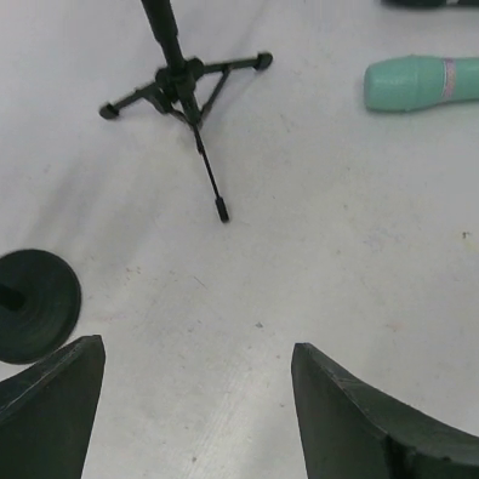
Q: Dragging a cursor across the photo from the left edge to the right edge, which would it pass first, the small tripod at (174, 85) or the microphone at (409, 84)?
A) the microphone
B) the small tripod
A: B
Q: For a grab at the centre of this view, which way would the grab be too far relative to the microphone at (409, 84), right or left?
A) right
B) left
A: B
